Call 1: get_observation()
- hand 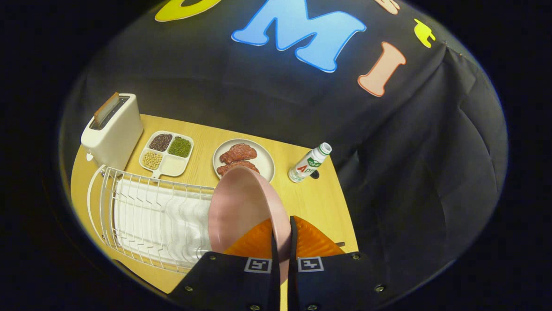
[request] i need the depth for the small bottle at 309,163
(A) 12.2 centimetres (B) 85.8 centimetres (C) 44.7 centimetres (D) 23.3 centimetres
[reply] C
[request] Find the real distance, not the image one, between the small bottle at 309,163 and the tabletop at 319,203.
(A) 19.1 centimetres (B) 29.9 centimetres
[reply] A
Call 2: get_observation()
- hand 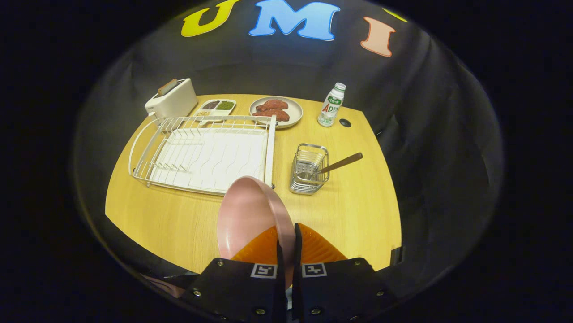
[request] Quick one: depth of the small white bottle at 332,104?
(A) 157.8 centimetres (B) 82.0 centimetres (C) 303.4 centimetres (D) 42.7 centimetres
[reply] D
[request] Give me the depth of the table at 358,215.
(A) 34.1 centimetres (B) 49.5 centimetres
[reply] A
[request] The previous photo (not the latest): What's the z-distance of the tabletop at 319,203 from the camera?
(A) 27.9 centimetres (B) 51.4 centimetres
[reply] B
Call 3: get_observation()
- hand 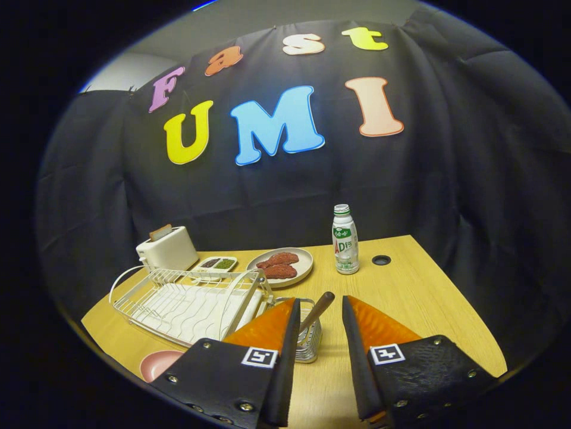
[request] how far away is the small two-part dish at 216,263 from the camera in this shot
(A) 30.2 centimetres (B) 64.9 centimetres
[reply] B
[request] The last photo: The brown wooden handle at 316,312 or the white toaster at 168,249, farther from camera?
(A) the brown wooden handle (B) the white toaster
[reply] B
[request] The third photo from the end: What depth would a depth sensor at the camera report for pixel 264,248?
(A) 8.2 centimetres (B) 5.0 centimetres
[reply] A
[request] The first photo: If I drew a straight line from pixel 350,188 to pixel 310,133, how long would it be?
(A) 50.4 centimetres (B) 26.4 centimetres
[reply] A
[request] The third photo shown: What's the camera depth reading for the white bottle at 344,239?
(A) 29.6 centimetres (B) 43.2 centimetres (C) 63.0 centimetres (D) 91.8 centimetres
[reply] B
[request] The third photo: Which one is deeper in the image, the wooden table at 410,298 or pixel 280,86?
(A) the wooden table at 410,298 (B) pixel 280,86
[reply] B
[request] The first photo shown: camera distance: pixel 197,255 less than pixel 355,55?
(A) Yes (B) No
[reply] A
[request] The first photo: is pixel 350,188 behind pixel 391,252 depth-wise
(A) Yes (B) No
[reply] A
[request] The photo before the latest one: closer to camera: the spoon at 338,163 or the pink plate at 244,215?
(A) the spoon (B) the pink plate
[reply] B
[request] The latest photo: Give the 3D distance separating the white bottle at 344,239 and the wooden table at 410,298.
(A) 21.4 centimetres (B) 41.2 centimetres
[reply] A
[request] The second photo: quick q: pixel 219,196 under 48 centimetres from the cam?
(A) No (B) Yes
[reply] B
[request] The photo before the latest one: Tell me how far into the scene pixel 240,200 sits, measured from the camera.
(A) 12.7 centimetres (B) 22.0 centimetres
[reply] B
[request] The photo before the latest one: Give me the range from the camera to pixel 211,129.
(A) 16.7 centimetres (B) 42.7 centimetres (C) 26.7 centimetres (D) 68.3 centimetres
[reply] B
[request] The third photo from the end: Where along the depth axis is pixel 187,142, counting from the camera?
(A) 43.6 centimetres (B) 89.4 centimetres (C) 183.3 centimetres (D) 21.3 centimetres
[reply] A
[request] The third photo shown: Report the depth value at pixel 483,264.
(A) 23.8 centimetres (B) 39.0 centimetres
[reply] B
